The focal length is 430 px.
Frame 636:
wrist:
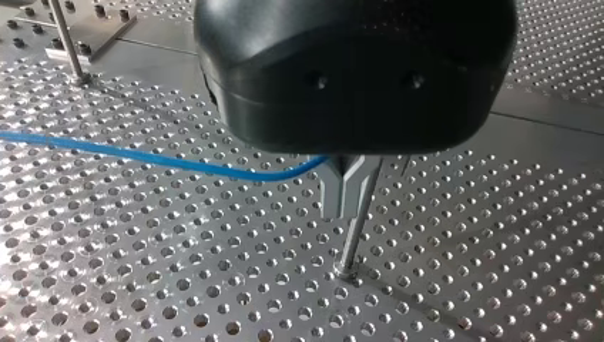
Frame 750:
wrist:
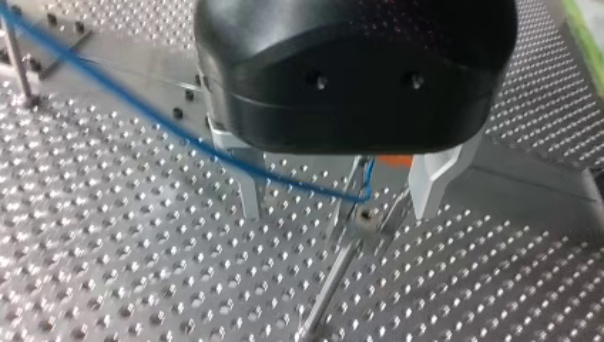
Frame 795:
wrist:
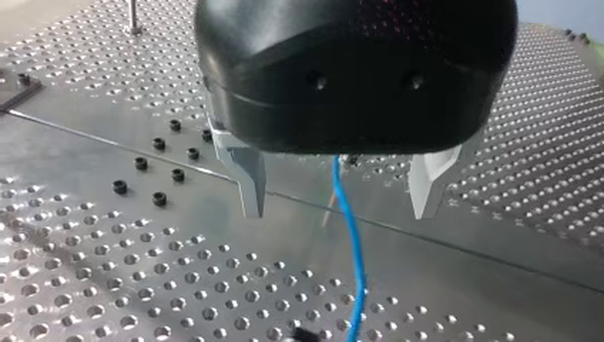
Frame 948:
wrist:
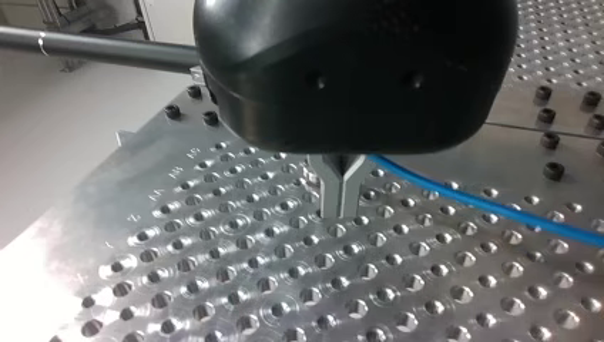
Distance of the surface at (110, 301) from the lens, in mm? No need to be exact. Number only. 184
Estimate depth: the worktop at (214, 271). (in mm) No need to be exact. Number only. 195
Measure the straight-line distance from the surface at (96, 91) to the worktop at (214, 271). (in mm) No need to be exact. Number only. 1841
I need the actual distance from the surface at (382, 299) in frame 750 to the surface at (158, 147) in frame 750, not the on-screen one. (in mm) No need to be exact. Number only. 229
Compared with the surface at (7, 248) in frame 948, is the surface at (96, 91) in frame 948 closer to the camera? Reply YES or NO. NO
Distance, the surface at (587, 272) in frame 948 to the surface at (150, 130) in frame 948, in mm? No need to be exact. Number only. 260
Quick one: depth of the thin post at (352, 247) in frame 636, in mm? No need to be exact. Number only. 273
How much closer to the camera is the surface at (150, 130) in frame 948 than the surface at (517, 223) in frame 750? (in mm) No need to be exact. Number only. 126
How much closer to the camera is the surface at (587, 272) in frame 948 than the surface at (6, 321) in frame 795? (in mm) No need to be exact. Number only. 44
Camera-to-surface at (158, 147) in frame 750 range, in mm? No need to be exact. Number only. 382
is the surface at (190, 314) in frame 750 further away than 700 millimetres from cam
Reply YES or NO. NO
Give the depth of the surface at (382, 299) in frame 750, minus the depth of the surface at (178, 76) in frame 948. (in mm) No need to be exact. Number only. -1515
